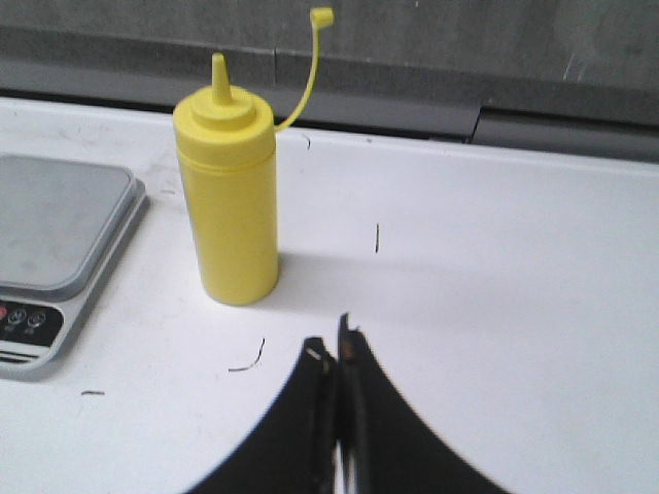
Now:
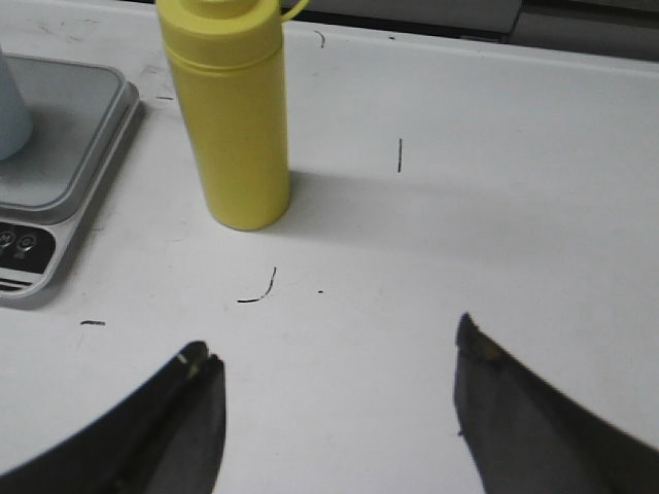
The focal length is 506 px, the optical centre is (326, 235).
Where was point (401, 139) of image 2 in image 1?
[378, 224]
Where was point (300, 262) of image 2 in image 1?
[286, 335]
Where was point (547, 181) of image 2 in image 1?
[509, 261]
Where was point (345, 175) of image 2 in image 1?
[328, 256]
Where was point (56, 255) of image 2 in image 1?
[62, 331]
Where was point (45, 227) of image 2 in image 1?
[54, 305]
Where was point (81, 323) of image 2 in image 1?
[82, 393]
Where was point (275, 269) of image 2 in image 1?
[264, 340]
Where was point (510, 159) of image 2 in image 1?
[475, 241]
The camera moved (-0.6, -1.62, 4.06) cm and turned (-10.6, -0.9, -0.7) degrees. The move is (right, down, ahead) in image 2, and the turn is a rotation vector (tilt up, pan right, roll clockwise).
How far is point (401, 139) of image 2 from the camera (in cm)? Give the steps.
Match in image 1: (378, 224)
Lens distortion: small
Corrected for the turn = (378, 224) rotated by (10.6, 0.9, 0.7) degrees = (388, 129)
Parallax in x = 388 - 401 = -13 px
Pixels from centre = 388 - 326 = 62 px
Depth = (focal length * move right - pixels from centre * move ahead) / parallax = (506 * (-0.6) - 62 * 4.06) / (-13) = (-303.6 - 251.72) / (-13) = -555.32 / (-13) = 42.7 cm
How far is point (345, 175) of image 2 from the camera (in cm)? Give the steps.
Match in image 1: (328, 256)
Lens distortion: small
Corrected for the turn = (328, 256) rotated by (10.6, 0.9, 0.7) degrees = (336, 162)
Parallax in y = 162 - 175 = -13 px
Pixels from centre = 162 - 235 = -73 px
Depth = (focal length * move down - pixels from centre * move ahead) / parallax = (506 * (-1.62) - (-73) * 4.06) / (-13) = (-819.72 - (-296.38)) / (-13) = -523.34 / (-13) = 40.3 cm
